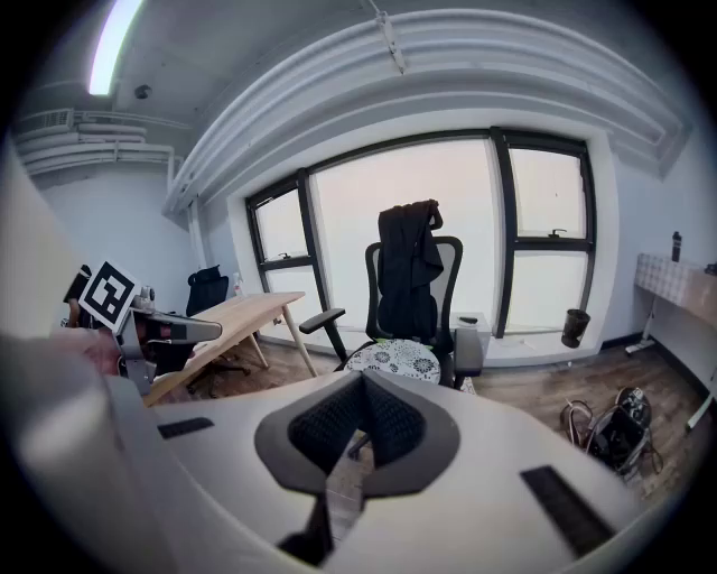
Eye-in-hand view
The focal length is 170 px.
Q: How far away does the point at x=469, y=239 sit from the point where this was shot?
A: About 114.3 cm from the camera.
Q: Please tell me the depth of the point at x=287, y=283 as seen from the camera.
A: It's 195.3 cm away.
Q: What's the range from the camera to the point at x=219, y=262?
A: 190.9 cm or so.
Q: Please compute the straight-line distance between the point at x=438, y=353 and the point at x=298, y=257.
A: I'd say 155.9 cm.
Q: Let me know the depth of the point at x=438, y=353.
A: Roughly 73.7 cm from the viewpoint.
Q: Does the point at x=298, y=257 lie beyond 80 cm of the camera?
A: yes
